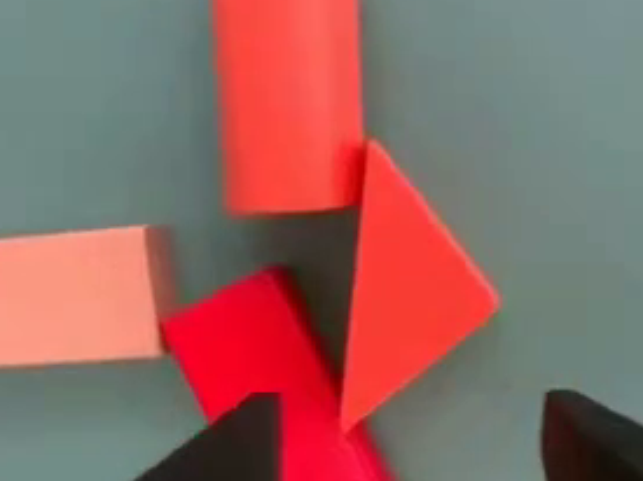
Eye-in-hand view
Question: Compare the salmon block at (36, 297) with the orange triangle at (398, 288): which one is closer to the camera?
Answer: orange triangle

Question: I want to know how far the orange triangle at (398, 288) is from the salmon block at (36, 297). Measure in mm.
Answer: 88

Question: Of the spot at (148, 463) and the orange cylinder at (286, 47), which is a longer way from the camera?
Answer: spot at (148, 463)

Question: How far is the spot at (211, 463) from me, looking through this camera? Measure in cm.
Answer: 7.9

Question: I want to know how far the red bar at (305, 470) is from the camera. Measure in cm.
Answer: 16.9

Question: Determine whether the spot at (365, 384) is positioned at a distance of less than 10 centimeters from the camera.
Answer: no

